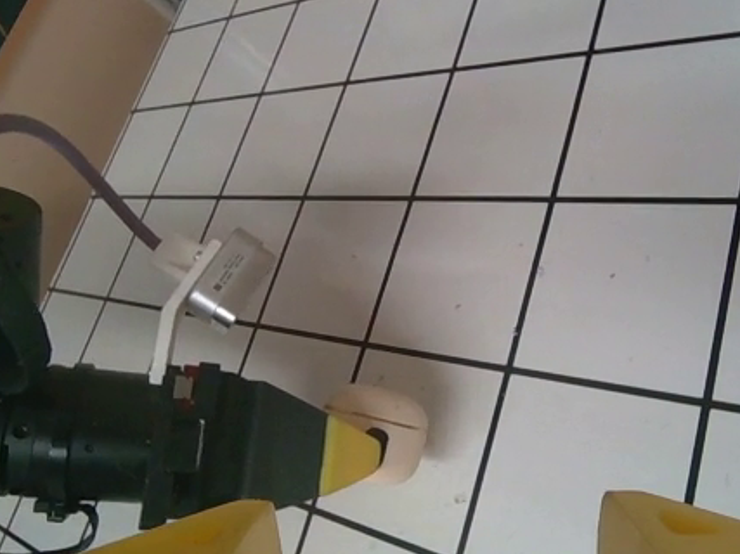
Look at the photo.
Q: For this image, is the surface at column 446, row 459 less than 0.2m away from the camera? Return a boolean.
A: False
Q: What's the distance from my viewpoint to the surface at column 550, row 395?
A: 0.335m
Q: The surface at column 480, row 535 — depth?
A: 0.328m
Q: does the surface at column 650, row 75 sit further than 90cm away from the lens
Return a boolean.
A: False
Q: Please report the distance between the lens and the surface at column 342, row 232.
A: 0.471m
